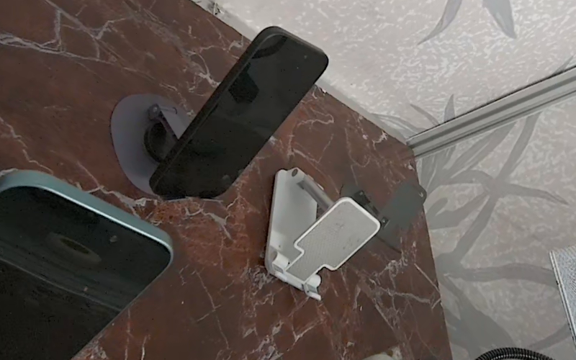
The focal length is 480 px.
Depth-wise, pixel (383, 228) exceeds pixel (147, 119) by 6.8 inches.
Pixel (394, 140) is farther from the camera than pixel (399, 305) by 5.9 inches.
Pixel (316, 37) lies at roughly 25.1 inches from the camera.
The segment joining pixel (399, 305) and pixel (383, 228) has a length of 4.9 inches.
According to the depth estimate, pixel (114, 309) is 9.0 inches from the camera.
